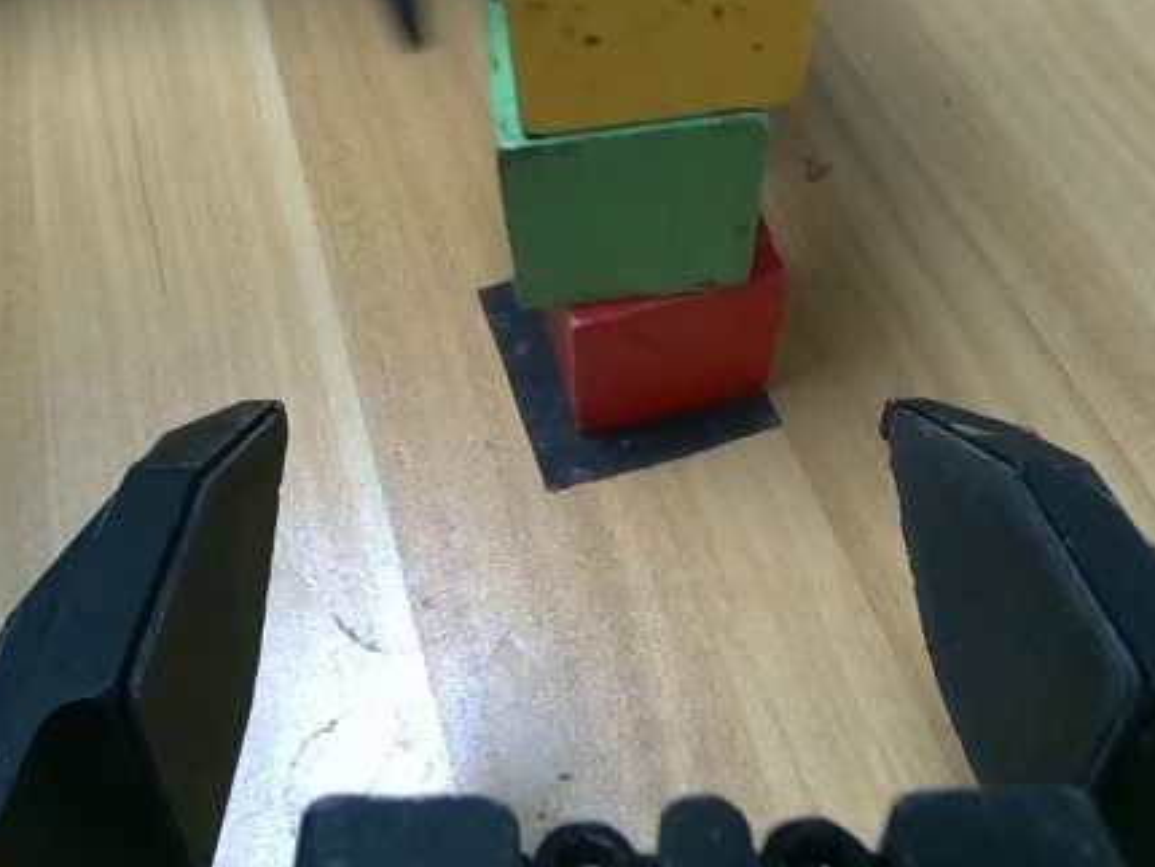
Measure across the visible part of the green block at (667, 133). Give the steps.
True span ~ 3.8 cm
Edge pixels: (498, 149), (766, 124)
Span in the image = sqrt((766 - 498)**2 + (149 - 124)**2) = 269 px
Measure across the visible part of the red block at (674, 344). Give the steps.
True span ~ 4.3 cm
Edge pixels: (569, 391), (785, 296)
Span in the image = sqrt((785 - 569)**2 + (391 - 296)**2) = 236 px
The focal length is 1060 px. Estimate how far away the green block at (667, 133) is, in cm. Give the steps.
Distance = focal length * true span / span in the image = 1060 * 3.8 / 269 = 15.0 cm
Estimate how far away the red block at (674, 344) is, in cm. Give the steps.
Distance = focal length * true span / span in the image = 1060 * 4.3 / 236 = 19.3 cm
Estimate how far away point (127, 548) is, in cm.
9.1
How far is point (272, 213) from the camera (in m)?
0.257
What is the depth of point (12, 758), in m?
0.074
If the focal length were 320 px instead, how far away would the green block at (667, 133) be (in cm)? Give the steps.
Distance = focal length * true span / span in the image = 320 * 3.8 / 269 = 4.5 cm
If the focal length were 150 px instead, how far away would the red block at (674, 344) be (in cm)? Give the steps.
Distance = focal length * true span / span in the image = 150 * 4.3 / 236 = 2.7 cm
